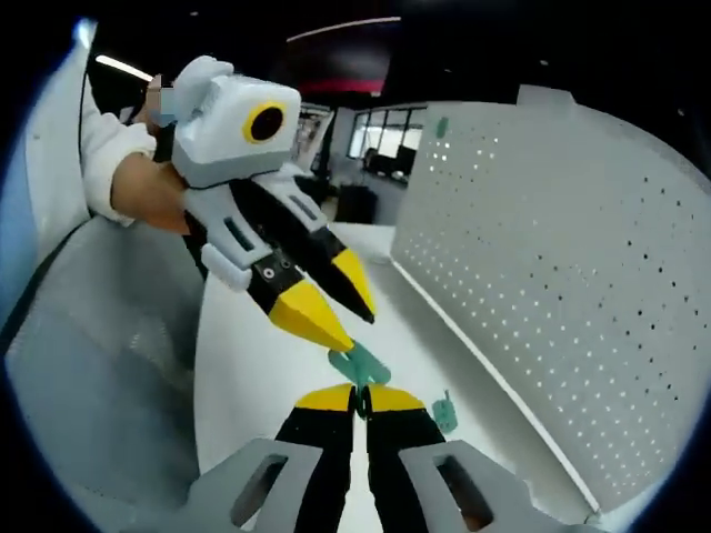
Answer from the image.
<question>Report the point-to-point distance between the surface at (213, 452) and the surface at (431, 191).</question>
<answer>49.1 cm.</answer>
<question>Where along the depth axis is the surface at (456, 430), counting from the camera?</question>
<answer>20.6 cm.</answer>
<question>Give the depth of the surface at (170, 374) relative to the camera.</question>
<answer>17.4 cm.</answer>
<question>Depth estimate for the surface at (307, 421), please.</question>
<answer>7.1 cm.</answer>
<question>Please compare the surface at (480, 199) and the surface at (203, 217) and say which is nearer to the camera.</question>
<answer>The surface at (203, 217).</answer>
<question>Can you tell how far the surface at (431, 191) is from the camera?</question>
<answer>40.6 cm.</answer>
